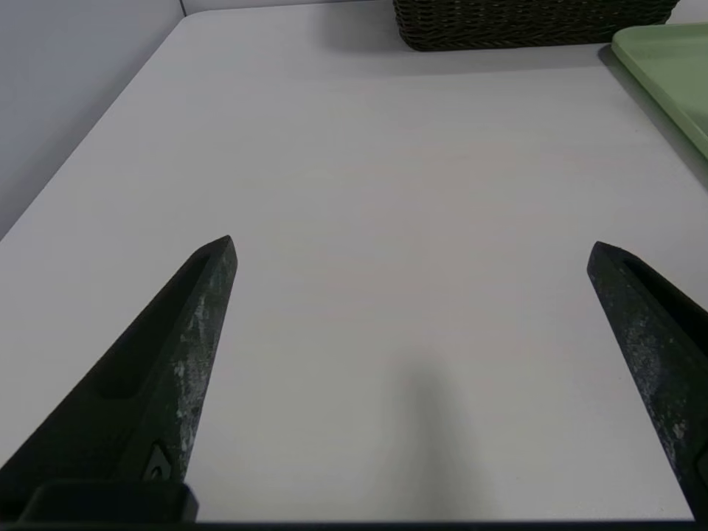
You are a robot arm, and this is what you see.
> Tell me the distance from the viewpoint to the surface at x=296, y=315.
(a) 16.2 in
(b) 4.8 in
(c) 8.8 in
(c)
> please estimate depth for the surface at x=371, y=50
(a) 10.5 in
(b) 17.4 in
(b)
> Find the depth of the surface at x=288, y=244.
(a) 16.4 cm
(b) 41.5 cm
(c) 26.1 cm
(c)
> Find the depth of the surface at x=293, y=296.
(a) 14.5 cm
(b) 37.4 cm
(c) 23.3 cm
(c)
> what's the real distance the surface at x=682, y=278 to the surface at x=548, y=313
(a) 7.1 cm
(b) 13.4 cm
(a)
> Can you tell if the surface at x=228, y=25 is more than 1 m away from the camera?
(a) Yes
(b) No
(b)
